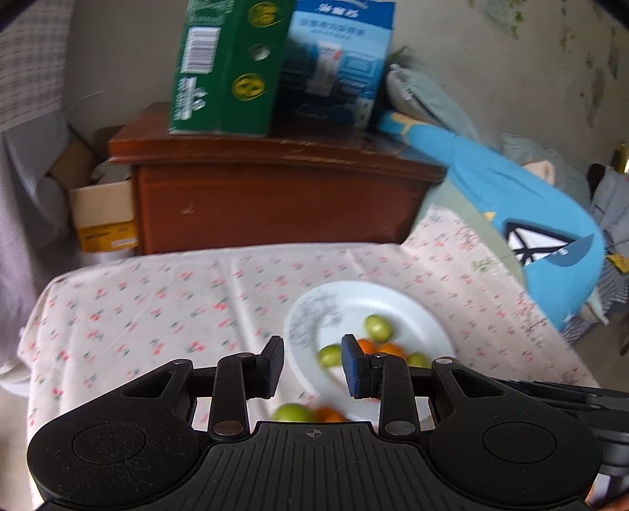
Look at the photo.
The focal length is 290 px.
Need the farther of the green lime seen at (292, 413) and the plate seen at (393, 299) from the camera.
The plate.
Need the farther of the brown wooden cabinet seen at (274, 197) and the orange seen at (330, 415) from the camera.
The brown wooden cabinet.
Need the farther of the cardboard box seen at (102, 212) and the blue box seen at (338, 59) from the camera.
The blue box.
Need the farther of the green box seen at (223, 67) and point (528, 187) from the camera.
Point (528, 187).
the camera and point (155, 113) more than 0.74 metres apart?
No.
